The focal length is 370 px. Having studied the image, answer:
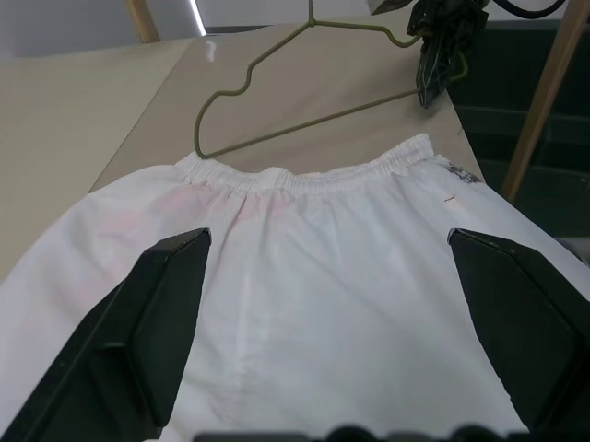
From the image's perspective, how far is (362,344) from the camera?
21.4 centimetres

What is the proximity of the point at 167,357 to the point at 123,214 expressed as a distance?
26.2 centimetres

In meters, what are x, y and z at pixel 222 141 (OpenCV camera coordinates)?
(-0.074, -0.088, 0.394)

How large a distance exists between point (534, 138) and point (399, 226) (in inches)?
23.86

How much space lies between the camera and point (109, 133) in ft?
1.465

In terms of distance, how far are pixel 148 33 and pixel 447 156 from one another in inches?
23.96

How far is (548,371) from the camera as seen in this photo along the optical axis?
0.066m

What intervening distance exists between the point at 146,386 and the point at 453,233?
8.4 centimetres

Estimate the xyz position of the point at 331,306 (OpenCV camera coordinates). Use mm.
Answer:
(25, 53, 233)

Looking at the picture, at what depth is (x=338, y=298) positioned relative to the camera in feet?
0.773

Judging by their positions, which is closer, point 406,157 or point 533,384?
point 533,384

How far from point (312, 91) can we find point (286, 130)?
3.35 inches

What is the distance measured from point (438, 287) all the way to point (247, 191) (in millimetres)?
168

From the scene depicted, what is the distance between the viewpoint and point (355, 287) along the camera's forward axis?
239mm

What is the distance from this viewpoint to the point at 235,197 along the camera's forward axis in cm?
30.8

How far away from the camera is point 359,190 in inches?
11.65

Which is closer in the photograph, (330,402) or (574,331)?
(574,331)

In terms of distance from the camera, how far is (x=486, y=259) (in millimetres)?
86

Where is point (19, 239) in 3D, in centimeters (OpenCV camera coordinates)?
(-24.7, 1.5, 33.2)

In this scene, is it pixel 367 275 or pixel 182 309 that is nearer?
pixel 182 309

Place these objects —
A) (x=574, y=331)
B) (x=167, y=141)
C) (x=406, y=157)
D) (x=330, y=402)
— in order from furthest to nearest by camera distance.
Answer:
(x=167, y=141)
(x=406, y=157)
(x=330, y=402)
(x=574, y=331)

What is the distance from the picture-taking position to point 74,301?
0.824 feet

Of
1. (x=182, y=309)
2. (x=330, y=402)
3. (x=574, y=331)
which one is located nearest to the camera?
(x=574, y=331)
